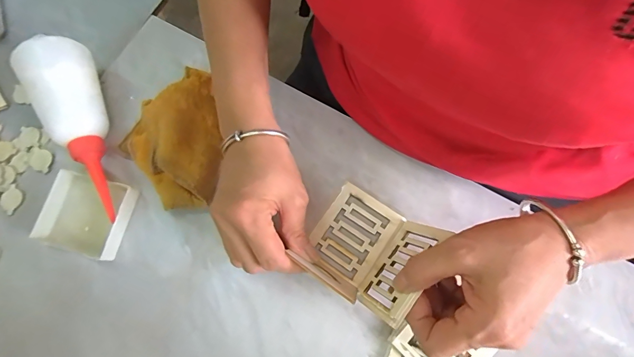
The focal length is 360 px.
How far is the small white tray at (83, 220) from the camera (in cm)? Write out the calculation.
Edge pixels: (46, 198), (125, 229)
Real size ≈ 8.1 cm
Size in pixels = √((125 - 46)² + (229 - 198)²) = 85 px
Distance = focal length × real size / size in pixels = 360 × 8.1 / 85 = 34.3 cm
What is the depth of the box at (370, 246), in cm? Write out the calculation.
Edge pixels: (286, 250), (402, 321)
Real size ≈ 11.1 cm
Size in pixels = √((402 - 286)² + (321 - 250)²) = 136 px
Distance = focal length × real size / size in pixels = 360 × 11.1 / 136 = 29.4 cm
